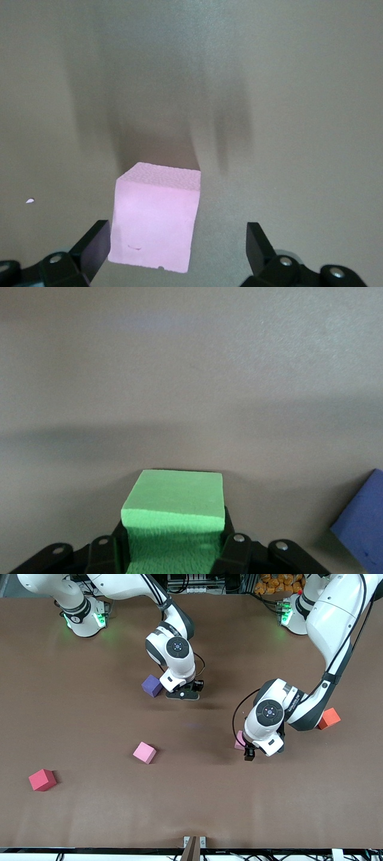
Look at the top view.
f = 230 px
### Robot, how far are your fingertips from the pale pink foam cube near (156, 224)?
Around 1.7 cm to the pale pink foam cube near (156, 224).

